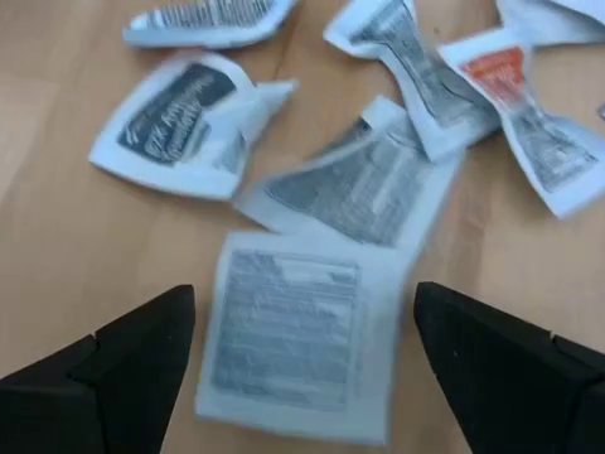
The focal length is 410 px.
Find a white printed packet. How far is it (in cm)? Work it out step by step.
Position in the image: (574, 165)
Edges: (476, 36), (599, 194)
Size in pixels = sqrt((599 - 476)**2 + (194 - 36)**2) = 200 px
Actual size ~ 6.0 cm
Depth = focal length * actual size / size in pixels = 410 * 6.0 / 200 = 12.3 cm
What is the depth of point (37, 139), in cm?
12.7
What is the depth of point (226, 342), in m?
0.108
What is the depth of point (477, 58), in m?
0.126
